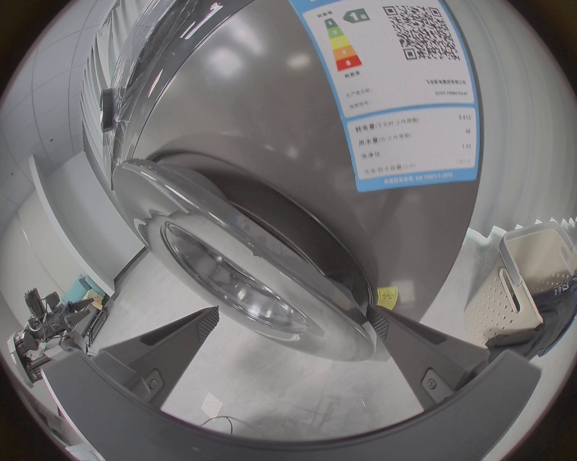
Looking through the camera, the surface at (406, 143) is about 5.4 cm away.
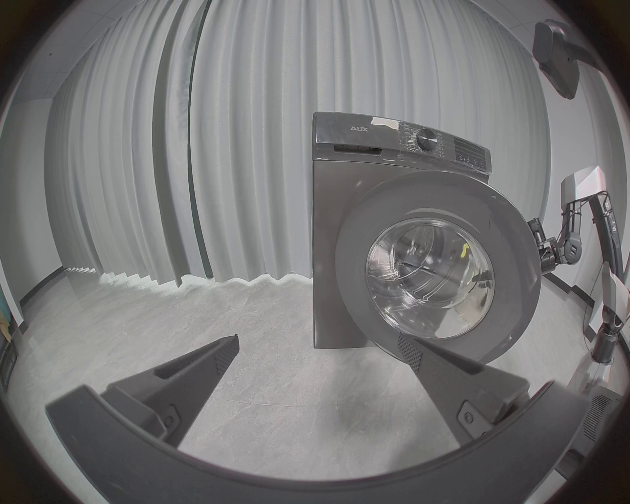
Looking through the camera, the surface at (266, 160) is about 85.7 cm away.
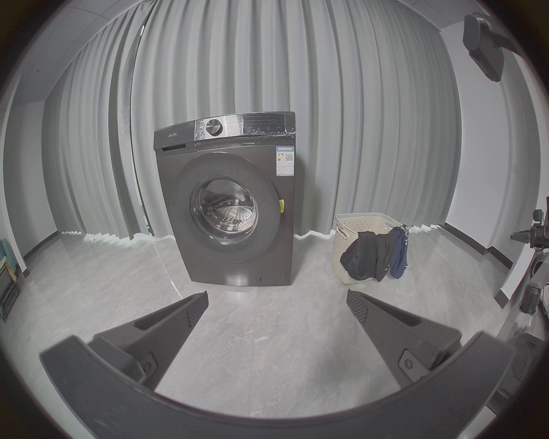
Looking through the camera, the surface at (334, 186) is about 110.5 cm away.
